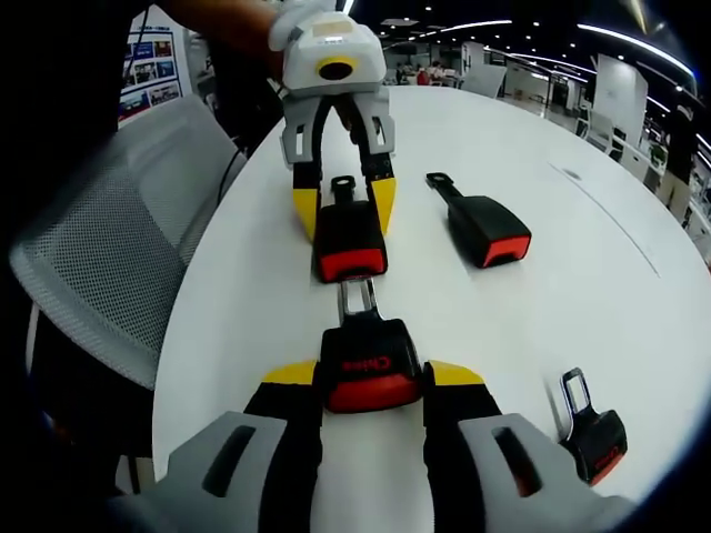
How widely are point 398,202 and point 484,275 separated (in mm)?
125

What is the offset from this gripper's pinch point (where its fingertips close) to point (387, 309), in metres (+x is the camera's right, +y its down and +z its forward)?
(0.012, -0.029, 0.036)

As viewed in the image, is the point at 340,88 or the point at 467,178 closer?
the point at 340,88

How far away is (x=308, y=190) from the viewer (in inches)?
7.41

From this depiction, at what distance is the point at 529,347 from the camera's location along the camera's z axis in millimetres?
126

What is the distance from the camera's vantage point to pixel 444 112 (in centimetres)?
60.9

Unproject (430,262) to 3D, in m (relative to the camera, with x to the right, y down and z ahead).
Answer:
(0.054, 0.001, 0.188)

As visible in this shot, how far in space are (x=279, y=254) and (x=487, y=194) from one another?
0.248 metres

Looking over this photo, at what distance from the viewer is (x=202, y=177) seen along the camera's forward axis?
330 millimetres

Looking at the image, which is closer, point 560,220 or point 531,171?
point 560,220

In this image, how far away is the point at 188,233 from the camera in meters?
0.310

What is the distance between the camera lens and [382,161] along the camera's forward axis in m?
0.187

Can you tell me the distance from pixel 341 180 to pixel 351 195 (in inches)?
1.81

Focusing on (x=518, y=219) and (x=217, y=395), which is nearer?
(x=217, y=395)

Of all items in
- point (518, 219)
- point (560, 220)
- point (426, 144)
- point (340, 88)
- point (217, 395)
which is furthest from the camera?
point (426, 144)

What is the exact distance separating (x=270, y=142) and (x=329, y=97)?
1.358 feet

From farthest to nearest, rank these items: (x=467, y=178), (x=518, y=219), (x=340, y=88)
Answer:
(x=467, y=178)
(x=518, y=219)
(x=340, y=88)

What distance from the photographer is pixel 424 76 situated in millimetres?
4078

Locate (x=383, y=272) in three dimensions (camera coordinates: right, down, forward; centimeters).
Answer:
(1.5, 0.8, 17.8)

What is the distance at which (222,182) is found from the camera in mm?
364

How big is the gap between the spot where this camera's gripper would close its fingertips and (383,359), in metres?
0.023

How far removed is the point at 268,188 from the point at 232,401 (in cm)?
28.2

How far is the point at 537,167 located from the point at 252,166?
0.541 m

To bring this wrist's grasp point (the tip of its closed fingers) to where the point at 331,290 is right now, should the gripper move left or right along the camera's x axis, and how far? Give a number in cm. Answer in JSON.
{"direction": "left", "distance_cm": 2.9}

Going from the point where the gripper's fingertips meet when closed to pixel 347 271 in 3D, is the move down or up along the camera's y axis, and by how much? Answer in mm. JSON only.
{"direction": "up", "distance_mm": 55}

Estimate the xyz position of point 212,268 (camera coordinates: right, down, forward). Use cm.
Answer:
(-15.5, 0.7, 20.5)

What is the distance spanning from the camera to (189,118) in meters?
0.280
